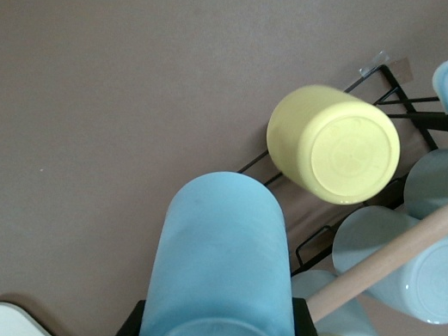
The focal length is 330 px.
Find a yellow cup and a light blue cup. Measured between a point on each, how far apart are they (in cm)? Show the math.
Yellow cup: pixel (333, 143), depth ≈ 17.6 cm
Light blue cup: pixel (218, 323), depth ≈ 10.9 cm
Difference across the image ≈ 8.8 cm
Depth difference = 17.6 - 10.9 = 6.7 cm
Total distance = √(difference across the image² + depth difference²) = √(8.8² + 6.7²) = 11.1 cm
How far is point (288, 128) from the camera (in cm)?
20.6
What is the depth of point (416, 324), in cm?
39.4
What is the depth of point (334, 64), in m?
0.32
